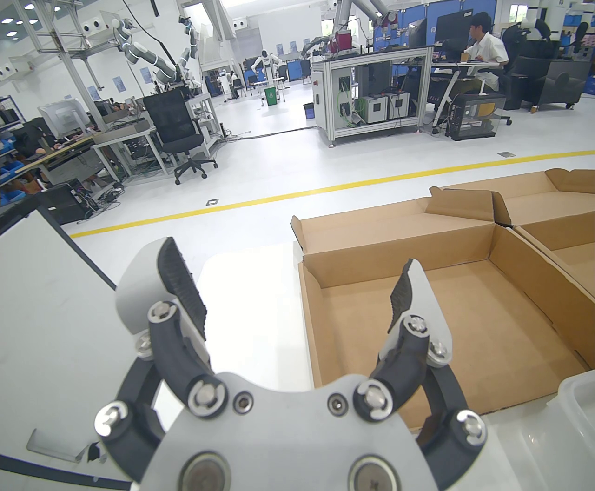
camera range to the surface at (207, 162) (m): 2.99
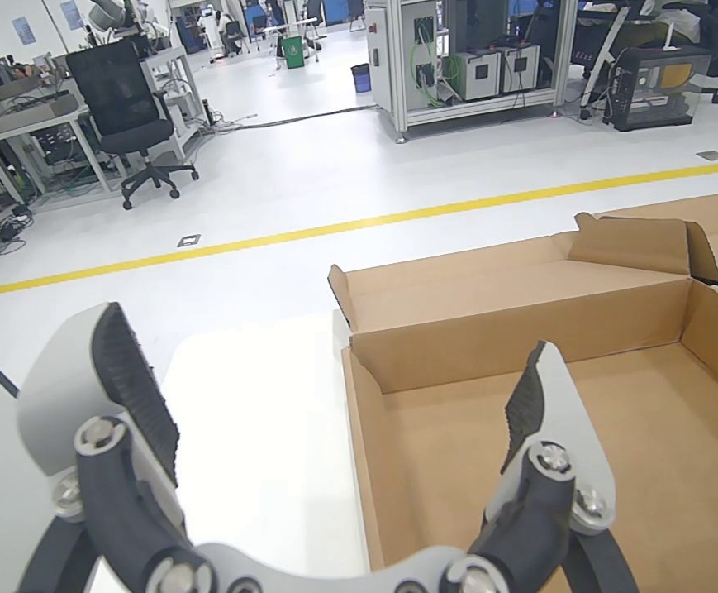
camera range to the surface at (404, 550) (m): 0.23
